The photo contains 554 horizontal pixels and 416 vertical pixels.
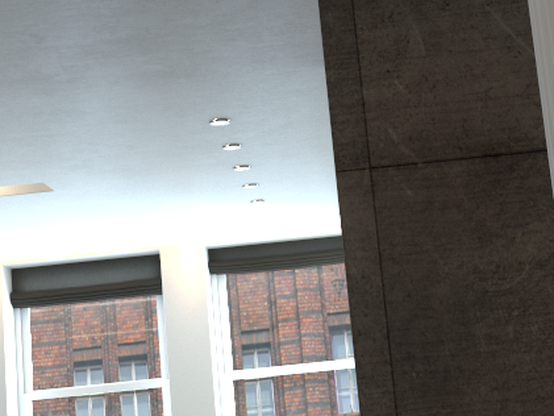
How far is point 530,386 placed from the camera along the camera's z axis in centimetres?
330

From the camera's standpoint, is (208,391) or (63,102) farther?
(208,391)

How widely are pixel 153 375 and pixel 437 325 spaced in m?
7.73

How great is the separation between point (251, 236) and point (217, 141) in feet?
12.3

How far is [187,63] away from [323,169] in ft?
8.65

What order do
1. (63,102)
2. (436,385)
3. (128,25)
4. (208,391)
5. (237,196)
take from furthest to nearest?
(208,391) > (237,196) > (63,102) > (128,25) > (436,385)

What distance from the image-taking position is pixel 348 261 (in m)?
3.40

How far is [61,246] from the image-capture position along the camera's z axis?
10.0 metres

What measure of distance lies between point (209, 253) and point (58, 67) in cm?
568

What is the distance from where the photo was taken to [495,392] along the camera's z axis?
3.31 meters

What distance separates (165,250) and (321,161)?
330 centimetres

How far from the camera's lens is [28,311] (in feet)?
36.1

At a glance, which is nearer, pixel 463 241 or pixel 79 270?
pixel 463 241

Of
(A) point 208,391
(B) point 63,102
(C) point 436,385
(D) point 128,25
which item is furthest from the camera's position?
(A) point 208,391

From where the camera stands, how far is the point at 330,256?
423 inches

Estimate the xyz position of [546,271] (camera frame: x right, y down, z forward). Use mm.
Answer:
(782, 185, 3354)

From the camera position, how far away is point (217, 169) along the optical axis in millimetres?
7646

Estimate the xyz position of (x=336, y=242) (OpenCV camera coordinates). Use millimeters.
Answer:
(552, 323, 10825)

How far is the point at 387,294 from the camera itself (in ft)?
11.1

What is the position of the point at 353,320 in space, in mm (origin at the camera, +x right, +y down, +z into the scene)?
(221, 325, 3372)

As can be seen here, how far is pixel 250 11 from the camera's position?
15.8 ft

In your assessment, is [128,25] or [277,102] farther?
[277,102]

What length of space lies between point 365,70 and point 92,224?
594 cm
